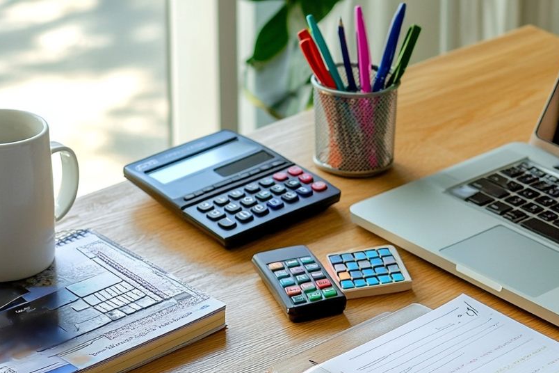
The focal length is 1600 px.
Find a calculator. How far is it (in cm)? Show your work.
Position in the image: (232, 187)
Edges: (124, 170), (336, 200)
Size in the image = sqrt((336 - 124)^2 + (200 - 170)^2) = 214 px
Actual size: about 17.1 cm
Depth = focal length * actual size / size in the image = 1600 * 17.1 / 214 = 127.9 cm
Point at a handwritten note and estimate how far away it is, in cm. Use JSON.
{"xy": [462, 367], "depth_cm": 106.5}
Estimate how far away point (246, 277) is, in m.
1.19
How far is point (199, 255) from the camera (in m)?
1.21
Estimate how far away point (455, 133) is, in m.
1.42
